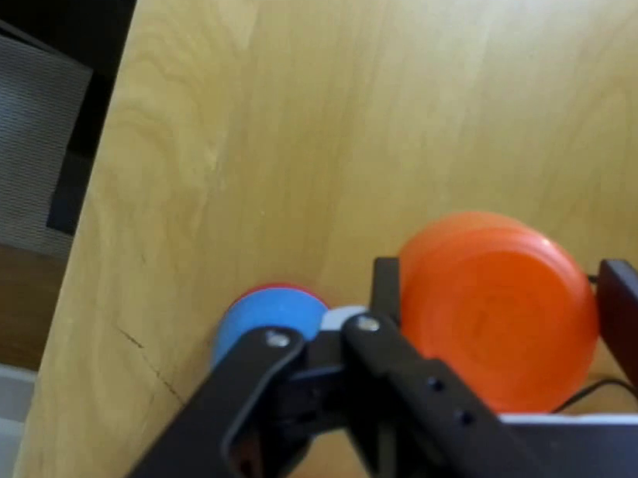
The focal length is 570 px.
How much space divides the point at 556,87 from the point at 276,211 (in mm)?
198

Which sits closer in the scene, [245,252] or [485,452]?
[485,452]

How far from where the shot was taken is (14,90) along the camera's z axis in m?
1.109

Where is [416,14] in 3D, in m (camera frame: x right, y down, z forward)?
(0.061, -0.140, 0.348)

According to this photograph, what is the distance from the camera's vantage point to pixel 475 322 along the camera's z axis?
154mm

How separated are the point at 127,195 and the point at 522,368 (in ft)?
0.894

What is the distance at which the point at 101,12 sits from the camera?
2.485 feet

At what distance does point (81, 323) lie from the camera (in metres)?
0.366

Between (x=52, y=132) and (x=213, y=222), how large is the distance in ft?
2.915

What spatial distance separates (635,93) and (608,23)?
0.162ft

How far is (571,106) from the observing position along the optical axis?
0.356m

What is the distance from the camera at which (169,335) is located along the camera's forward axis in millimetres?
368

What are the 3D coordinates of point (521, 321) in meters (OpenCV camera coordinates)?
(0.056, 0.023, 0.152)

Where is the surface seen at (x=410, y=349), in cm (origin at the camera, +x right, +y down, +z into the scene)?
(1.8, 2.2, 11.0)

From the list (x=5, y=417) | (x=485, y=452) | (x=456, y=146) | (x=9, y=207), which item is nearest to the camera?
(x=485, y=452)

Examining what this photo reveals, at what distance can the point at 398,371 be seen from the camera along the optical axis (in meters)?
0.097

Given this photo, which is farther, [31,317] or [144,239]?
[31,317]

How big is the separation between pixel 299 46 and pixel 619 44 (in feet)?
0.684

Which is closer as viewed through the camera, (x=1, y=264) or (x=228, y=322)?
(x=228, y=322)

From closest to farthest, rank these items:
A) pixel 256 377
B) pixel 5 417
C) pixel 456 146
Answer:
1. pixel 256 377
2. pixel 456 146
3. pixel 5 417

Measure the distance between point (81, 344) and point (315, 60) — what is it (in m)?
0.223

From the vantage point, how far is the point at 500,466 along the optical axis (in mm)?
72

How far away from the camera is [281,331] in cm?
11.7
